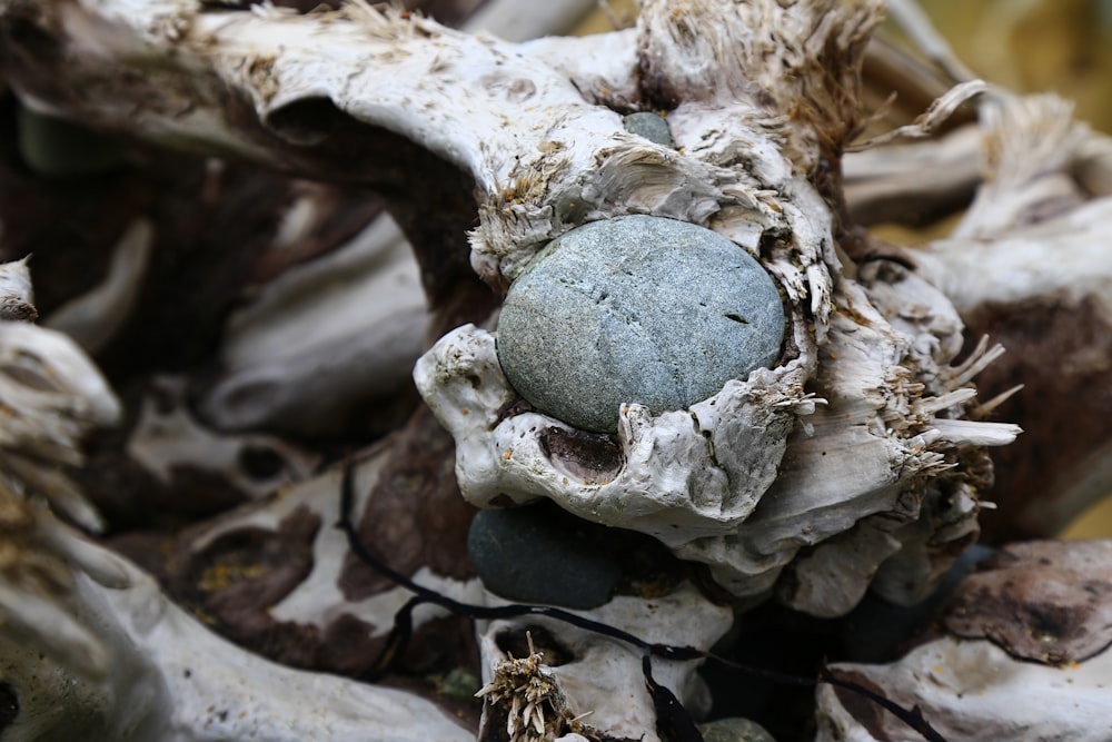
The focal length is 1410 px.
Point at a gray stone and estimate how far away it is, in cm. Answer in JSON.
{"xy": [635, 320], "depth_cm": 38.1}
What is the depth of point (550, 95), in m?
0.435
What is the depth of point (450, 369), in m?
0.396
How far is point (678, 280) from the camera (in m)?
0.386
